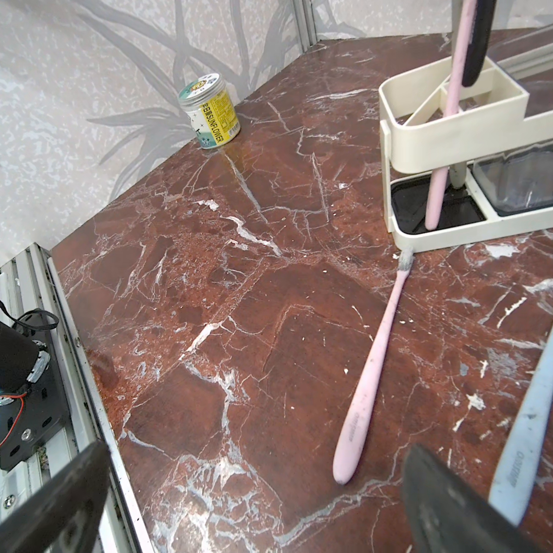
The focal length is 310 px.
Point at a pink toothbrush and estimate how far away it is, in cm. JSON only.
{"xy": [350, 444], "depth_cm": 20.3}
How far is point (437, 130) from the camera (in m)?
0.206
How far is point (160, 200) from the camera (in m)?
0.518
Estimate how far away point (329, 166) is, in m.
0.406
